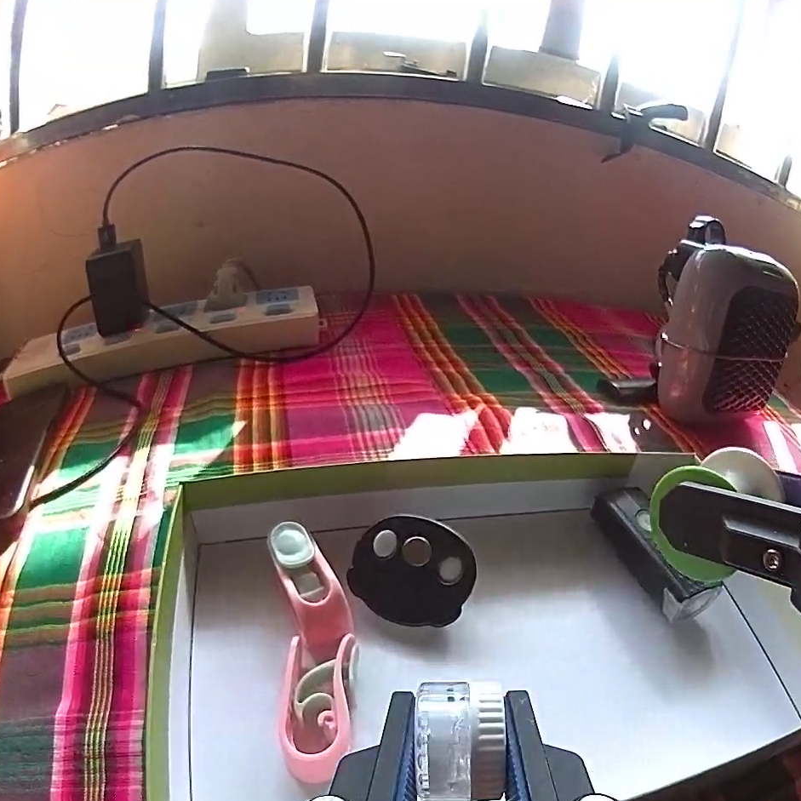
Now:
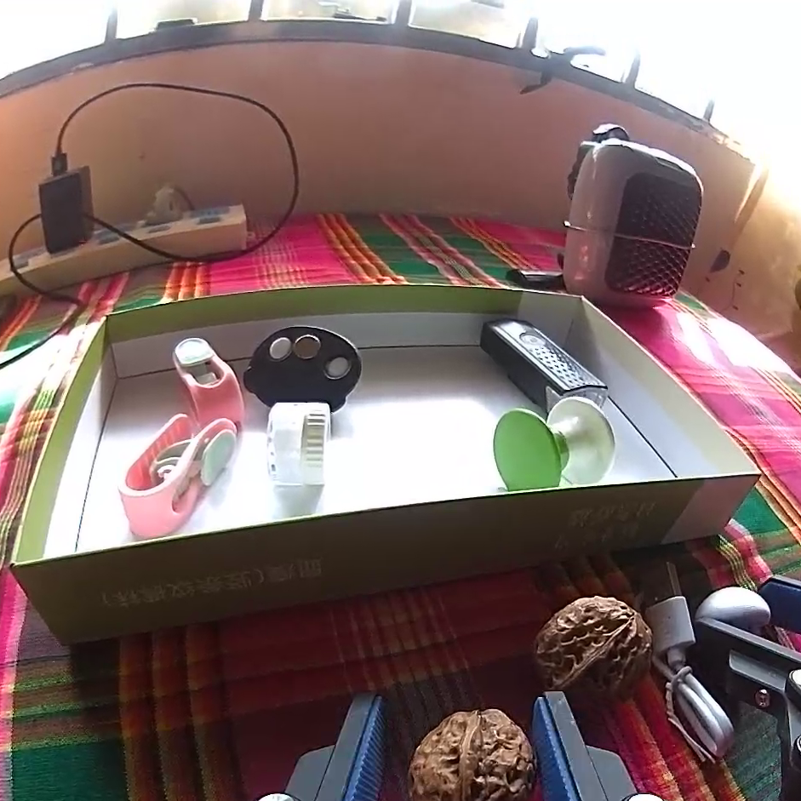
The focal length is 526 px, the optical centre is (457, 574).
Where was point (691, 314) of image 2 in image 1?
[777, 420]
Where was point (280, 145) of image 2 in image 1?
[348, 216]
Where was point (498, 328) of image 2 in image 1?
[612, 504]
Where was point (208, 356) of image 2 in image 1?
[310, 552]
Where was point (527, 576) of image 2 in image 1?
out of view
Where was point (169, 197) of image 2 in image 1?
[232, 278]
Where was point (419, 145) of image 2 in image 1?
[496, 219]
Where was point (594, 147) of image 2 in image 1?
[696, 251]
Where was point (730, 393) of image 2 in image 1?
out of view
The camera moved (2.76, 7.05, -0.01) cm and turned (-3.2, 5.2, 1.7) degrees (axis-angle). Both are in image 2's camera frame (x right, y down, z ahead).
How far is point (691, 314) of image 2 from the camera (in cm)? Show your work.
In image 1: (777, 420)
Lens distortion: too large to triangulate
Estimated depth ~ 40.8 cm
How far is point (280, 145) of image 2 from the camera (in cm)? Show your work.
In image 1: (348, 216)
Lens distortion: too large to triangulate
Estimated depth ~ 35.2 cm
